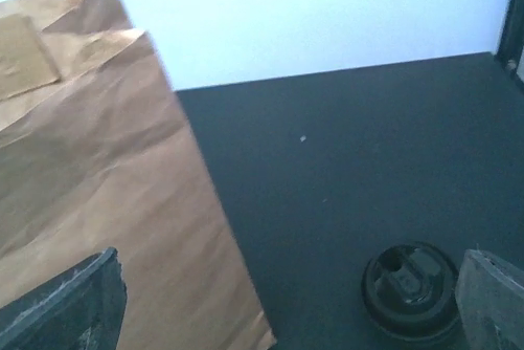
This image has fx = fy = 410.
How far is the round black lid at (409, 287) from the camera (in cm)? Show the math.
Real span ≈ 8.2 cm
Opposite edges: (408, 242), (412, 345)
Span in the image = √((412 - 408)² + (345 - 242)²) = 103 px
Depth = focal length · real span / span in the image = 410 · 8.2 / 103 = 32.6 cm
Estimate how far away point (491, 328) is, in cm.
7.9
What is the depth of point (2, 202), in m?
0.143
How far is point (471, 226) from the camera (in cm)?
42.1
